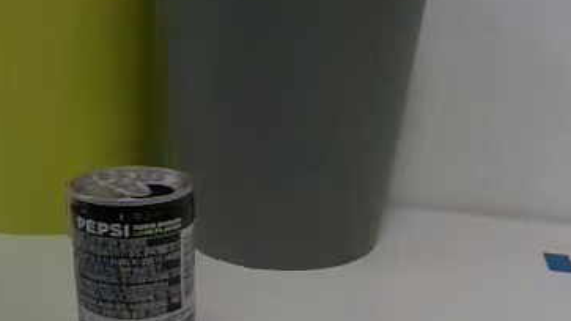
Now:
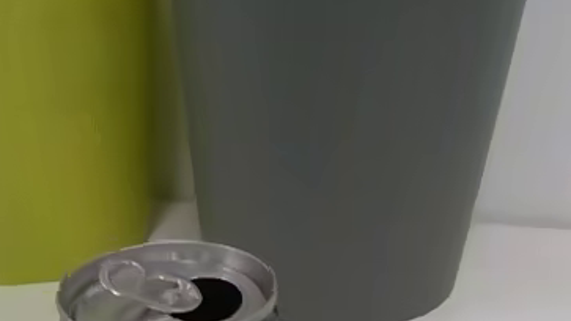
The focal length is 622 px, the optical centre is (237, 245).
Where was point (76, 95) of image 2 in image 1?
[88, 91]
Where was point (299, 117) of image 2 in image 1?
[245, 108]
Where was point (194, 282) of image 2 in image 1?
[147, 185]
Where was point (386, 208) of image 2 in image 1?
[309, 177]
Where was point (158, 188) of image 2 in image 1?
hidden
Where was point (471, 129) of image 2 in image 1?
[373, 122]
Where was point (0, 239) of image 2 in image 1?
[26, 199]
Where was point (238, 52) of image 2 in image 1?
[203, 61]
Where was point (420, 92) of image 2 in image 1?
[331, 92]
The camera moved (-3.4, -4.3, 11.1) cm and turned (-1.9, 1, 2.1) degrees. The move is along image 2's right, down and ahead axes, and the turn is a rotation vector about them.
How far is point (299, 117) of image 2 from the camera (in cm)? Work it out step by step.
Match in image 1: (245, 108)
Lens distortion: small
Corrected for the turn = (245, 108) rotated by (1.9, -1, -2.1) degrees = (229, 86)
Parallax in x = 229 - 299 = -70 px
Pixels from centre = 229 - 237 = -8 px
Depth = (focal length * move right - pixels from centre * move ahead) / parallax = (622 * (-3.4) - (-8) * 11.1) / (-70) = (-2114.8 - (-88.8)) / (-70) = -2026 / (-70) = 28.9 cm
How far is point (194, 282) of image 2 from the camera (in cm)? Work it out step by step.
Match in image 1: (147, 185)
Lens distortion: small
Corrected for the turn = (147, 185) rotated by (1.9, -1, -2.1) degrees = (133, 167)
Parallax in y = 167 - 282 = -115 px
Pixels from centre = 167 - 245 = -78 px
Depth = (focal length * move down - pixels from centre * move ahead) / parallax = (622 * (-4.3) - (-78) * 11.1) / (-115) = (-2674.6 - (-865.8)) / (-115) = -1808.8 / (-115) = 15.7 cm
